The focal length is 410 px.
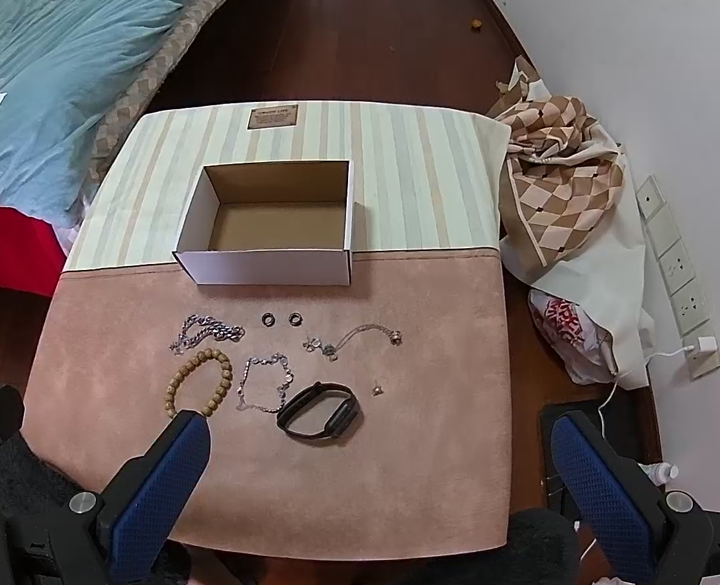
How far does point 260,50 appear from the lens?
4.803ft

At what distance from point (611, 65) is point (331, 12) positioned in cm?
138.0

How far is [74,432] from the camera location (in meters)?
0.361

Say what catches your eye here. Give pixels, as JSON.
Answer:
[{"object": "chains", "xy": [206, 328]}]

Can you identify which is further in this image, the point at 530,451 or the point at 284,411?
the point at 530,451

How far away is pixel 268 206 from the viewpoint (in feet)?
1.606

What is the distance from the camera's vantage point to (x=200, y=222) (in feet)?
1.442

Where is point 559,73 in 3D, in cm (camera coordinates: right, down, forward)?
(64.4, -72.5, 108.1)

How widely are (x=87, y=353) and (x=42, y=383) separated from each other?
8.3cm

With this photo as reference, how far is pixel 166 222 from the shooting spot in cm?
48.8

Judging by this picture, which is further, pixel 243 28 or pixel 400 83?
pixel 243 28

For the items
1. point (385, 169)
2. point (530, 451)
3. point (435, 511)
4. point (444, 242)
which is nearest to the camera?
point (435, 511)

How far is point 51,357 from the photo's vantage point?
0.402m

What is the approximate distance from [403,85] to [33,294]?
140.9cm

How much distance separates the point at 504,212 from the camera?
845 mm

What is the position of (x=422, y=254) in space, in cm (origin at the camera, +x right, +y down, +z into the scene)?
(7.1, -4.3, 45.8)

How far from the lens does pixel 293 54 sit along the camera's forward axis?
4.704 feet

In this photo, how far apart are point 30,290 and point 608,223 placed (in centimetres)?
132.1
